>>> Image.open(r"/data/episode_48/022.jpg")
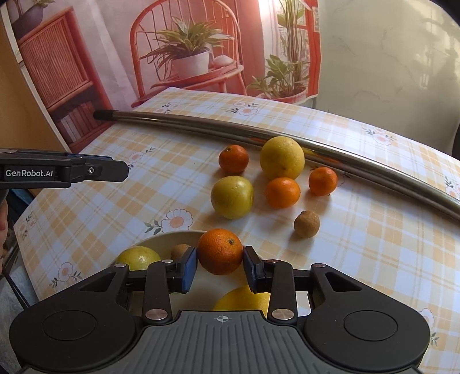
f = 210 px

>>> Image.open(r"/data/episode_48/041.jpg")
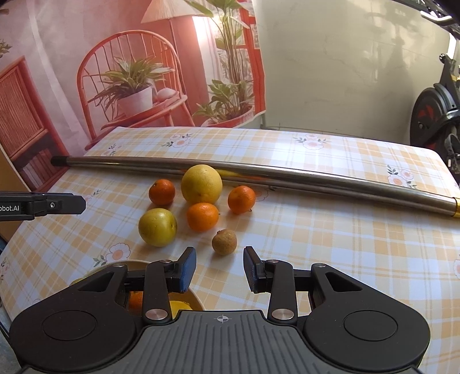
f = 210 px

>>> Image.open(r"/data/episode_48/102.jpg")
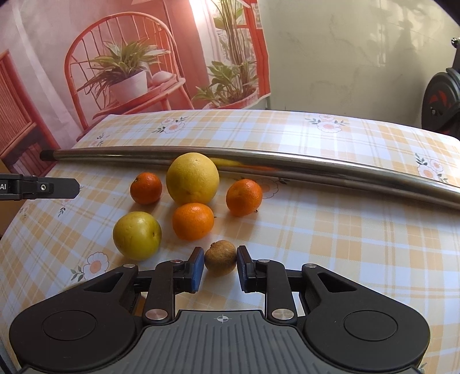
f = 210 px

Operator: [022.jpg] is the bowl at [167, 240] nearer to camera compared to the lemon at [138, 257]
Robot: no
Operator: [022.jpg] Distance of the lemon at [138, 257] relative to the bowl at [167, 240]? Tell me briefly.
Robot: Looks like 4.2 centimeters.
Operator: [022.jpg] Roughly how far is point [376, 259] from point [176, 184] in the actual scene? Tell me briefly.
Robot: About 26.9 centimeters, straight-line.
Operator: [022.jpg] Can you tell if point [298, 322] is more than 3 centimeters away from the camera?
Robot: yes
